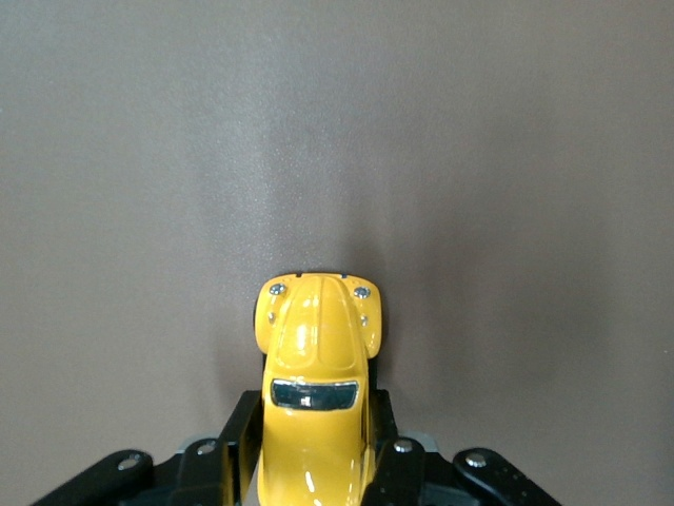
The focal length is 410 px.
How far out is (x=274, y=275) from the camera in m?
0.16

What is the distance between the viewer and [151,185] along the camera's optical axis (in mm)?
159

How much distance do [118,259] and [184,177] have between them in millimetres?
43

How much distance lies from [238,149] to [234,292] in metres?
0.06

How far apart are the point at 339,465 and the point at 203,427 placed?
6.7 cm

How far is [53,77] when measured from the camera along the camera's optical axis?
0.512 feet

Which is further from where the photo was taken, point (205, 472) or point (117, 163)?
point (117, 163)

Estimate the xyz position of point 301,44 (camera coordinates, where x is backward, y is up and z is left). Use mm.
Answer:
(-153, 80, 14)

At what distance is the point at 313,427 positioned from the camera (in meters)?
0.13

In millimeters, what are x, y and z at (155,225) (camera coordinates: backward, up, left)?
(-161, 13, 73)

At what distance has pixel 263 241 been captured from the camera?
0.527ft

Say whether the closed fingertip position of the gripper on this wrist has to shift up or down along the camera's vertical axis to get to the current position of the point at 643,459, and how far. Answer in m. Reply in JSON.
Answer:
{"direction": "down", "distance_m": 0.020}

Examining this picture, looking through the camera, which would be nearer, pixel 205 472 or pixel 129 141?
pixel 205 472

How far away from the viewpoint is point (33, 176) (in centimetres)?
16.0

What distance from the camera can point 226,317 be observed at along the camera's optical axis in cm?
16.4

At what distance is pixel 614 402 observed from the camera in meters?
0.16

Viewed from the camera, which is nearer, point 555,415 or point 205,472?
point 205,472

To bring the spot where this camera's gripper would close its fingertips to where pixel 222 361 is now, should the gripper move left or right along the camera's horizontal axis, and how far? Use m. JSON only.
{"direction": "left", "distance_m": 0.038}

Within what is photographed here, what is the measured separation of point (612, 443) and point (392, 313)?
105 millimetres

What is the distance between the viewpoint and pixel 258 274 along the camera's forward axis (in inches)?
6.38

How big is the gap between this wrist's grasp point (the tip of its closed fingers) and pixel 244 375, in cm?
3.2

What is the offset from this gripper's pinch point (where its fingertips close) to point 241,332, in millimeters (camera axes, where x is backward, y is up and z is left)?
(0, 32, 29)

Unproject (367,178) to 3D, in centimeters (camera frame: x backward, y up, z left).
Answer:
(-15.7, 3.0, -1.0)

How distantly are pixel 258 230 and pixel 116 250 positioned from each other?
58 millimetres

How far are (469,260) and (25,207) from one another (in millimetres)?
177
